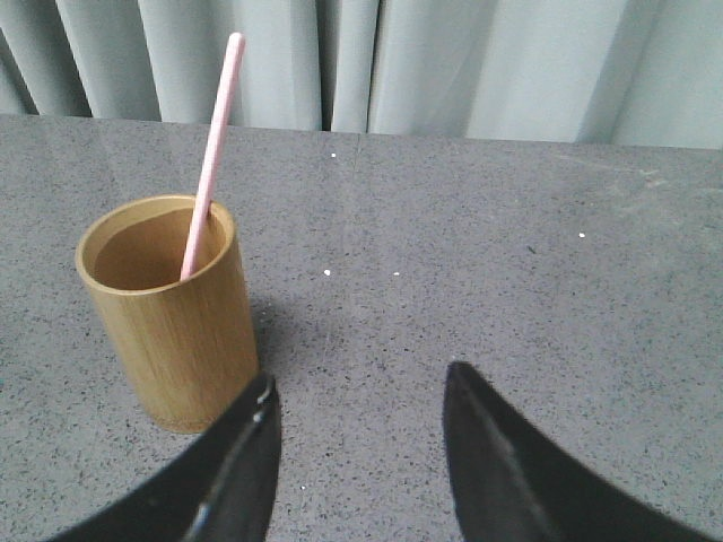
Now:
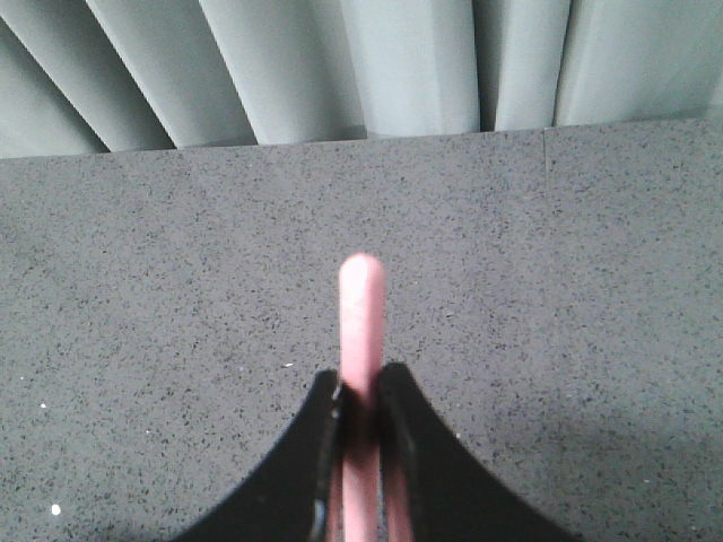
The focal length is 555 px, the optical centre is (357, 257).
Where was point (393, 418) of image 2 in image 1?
on the gripper
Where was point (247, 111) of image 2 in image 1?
[157, 91]
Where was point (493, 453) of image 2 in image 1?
[297, 277]
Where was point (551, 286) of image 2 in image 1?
[348, 205]
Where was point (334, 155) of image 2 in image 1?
hidden
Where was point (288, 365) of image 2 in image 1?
hidden
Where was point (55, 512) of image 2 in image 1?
out of view
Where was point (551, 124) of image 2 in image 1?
[365, 132]
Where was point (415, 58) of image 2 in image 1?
[280, 67]
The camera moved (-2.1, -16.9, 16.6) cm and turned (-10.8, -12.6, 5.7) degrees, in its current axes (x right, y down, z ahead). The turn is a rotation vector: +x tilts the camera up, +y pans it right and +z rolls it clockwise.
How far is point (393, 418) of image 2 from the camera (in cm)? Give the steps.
Same point in image 1: it moves with the camera, so can't triangulate
Depth ≈ 9.1 cm
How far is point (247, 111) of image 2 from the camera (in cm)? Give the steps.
Same point in image 1: (157, 91)
Lens distortion: small
Without the rotation = (157, 91) rotated by (10.8, 12.6, -5.7) degrees = (257, -2)
Shift in y = -2 - 111 = -113 px
Pixels from centre = -2 - 257 = -259 px
Depth = (focal length * move down - pixels from centre * move ahead) / shift = (555 * (-16.9) - (-259) * 16.6) / (-113) = (-9379.5 - (-4299.4)) / (-113) = -5080.1 / (-113) = 45.0 cm
